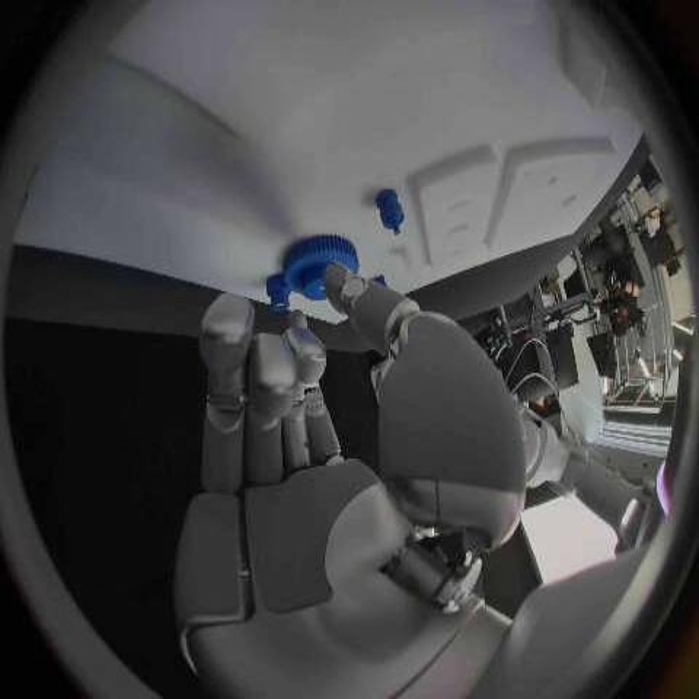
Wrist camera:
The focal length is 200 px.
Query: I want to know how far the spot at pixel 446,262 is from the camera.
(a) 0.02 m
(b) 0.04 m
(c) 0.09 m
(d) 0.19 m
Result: (d)
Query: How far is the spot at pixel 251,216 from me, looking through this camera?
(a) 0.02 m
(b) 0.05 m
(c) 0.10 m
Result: (c)
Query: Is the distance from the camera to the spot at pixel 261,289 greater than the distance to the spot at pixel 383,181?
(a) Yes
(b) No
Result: (a)
